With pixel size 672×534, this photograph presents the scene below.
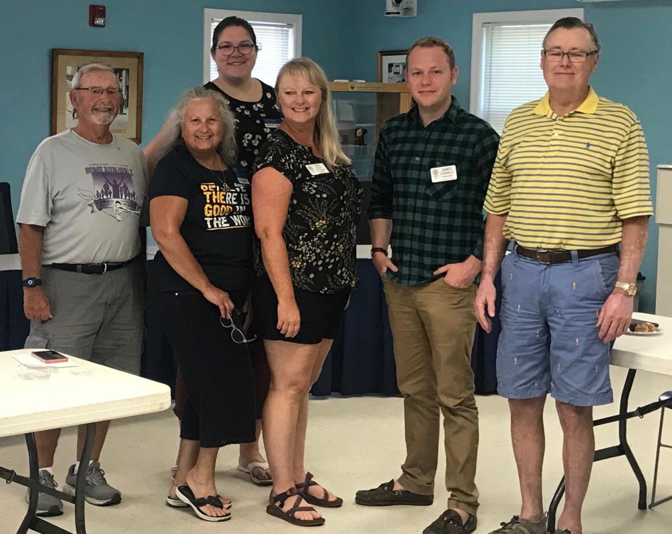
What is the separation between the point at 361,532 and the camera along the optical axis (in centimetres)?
300

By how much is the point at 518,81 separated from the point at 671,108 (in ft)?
4.39

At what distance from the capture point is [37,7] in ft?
22.5

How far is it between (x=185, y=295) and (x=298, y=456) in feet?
2.39

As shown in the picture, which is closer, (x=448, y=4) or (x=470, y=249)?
(x=470, y=249)

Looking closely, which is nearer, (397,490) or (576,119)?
(576,119)

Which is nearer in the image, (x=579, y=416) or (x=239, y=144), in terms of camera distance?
(x=579, y=416)

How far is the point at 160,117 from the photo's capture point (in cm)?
752

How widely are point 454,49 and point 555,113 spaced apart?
559 cm

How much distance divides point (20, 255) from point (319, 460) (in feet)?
4.66

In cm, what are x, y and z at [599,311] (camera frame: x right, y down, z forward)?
(70, 12, 253)

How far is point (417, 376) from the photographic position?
10.2 feet

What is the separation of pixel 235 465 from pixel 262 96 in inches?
55.4

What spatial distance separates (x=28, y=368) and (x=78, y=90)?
111cm

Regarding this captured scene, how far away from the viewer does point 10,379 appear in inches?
86.5

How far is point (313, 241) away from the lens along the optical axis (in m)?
2.90

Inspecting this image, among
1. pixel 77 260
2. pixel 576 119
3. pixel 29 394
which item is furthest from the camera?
pixel 77 260

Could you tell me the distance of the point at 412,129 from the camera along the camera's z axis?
298 cm

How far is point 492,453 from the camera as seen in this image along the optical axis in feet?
12.6

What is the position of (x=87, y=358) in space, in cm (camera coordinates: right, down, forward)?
(-82, 30, 314)

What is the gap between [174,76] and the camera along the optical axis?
298 inches

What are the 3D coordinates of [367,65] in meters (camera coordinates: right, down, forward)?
(0.28, -1.81, 8.47)

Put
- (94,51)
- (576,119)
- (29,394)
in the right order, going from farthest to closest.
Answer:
1. (94,51)
2. (576,119)
3. (29,394)
